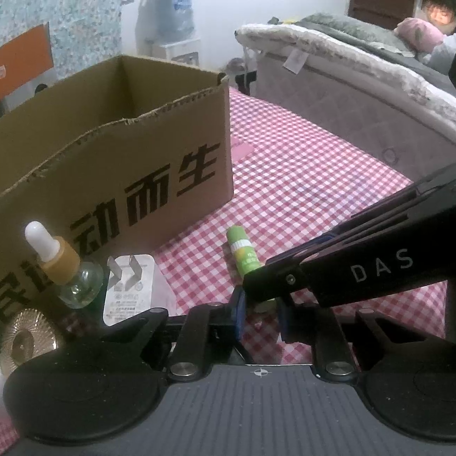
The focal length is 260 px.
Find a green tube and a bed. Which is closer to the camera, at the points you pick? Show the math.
Green tube: at (242, 254), depth ≈ 16.4 cm
Bed: at (332, 91), depth ≈ 50.4 cm
Comparison: 16.4 < 50.4
Closer to the camera: green tube
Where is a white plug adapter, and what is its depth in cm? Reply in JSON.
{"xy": [128, 291], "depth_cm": 11.6}
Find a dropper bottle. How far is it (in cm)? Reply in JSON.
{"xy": [68, 277], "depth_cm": 9.9}
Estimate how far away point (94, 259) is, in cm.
14.0
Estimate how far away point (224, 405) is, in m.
0.05
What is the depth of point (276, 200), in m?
0.22
